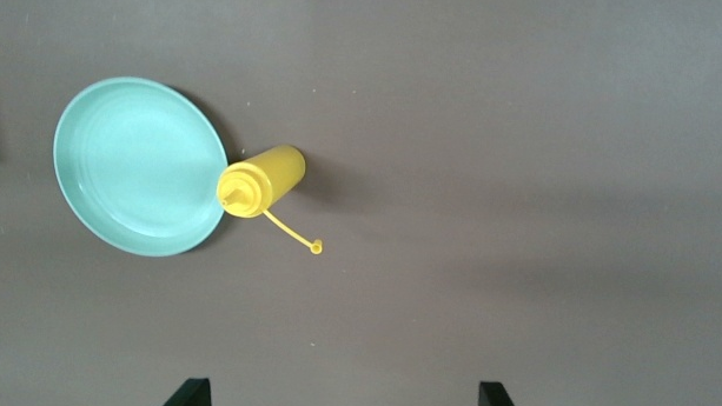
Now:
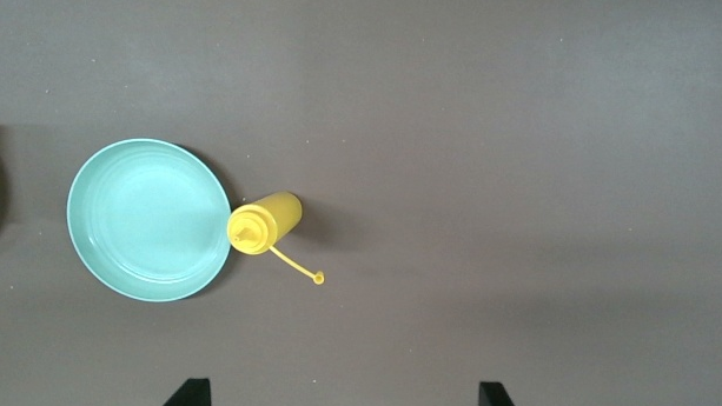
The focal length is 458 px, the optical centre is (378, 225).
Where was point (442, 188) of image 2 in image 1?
[460, 151]
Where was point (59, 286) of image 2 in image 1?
[50, 232]
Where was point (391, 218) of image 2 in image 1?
[402, 180]
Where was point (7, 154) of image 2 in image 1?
out of view
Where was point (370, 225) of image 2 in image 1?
[379, 187]
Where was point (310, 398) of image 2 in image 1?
[307, 361]
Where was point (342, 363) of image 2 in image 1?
[341, 328]
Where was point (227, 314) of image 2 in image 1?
[224, 272]
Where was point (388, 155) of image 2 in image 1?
[402, 111]
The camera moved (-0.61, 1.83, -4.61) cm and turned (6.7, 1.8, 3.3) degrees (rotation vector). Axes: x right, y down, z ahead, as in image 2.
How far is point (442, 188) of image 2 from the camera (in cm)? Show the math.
Same point in image 1: (460, 151)
Lens distortion: small
Without the rotation = (460, 151) rotated by (-6.7, -1.8, -3.3) degrees = (442, 201)
Parallax in y = 201 - 188 = 13 px
Pixels from centre = 201 - 225 = -24 px
Depth = (focal length * move down - pixels from centre * move ahead) / parallax = (458 * 1.83 - (-24) * (-4.61)) / 13 = (838.14 - 110.64) / 13 = 727.5 / 13 = 56.0 cm
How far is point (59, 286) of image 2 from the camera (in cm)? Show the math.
Same point in image 1: (50, 232)
Lens distortion: small
Without the rotation = (50, 232) rotated by (-6.7, -1.8, -3.3) degrees = (26, 307)
Parallax in x = 26 - 59 = -33 px
Pixels from centre = 26 - 378 = -352 px
Depth = (focal length * move right - pixels from centre * move ahead) / parallax = (458 * (-0.61) - (-352) * (-4.61)) / (-33) = (-279.38 - 1622.72) / (-33) = -1902.1 / (-33) = 57.6 cm
